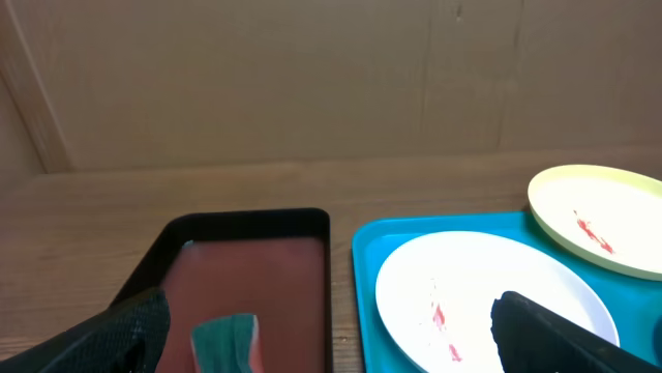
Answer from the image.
**Where in the image can you see any tray?**
x=364, y=270

**Range to the spot at x=378, y=48?**
Around 0.535 meters.

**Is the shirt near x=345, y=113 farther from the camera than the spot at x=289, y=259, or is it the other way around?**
I'd need a view that shows the shirt, and this one doesn't.

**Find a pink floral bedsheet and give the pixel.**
This image doesn't seem to have a pink floral bedsheet in it.

**Do you have the yellow-green plate in sight?**
yep

**Find a white plate. Give the pixel, then the depth in m.**
x=476, y=285, 0.320 meters

